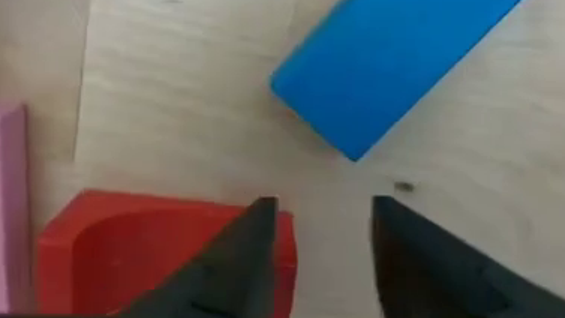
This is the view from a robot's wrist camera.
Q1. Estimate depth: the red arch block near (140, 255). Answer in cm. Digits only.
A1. 12.6

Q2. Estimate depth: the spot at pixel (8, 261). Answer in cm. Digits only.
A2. 13.1

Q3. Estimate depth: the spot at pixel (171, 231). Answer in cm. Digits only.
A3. 12.8

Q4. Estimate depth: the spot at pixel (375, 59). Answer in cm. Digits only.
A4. 11.4

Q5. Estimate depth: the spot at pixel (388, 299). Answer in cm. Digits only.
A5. 9.2

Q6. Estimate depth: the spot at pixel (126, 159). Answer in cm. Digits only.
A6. 13.6

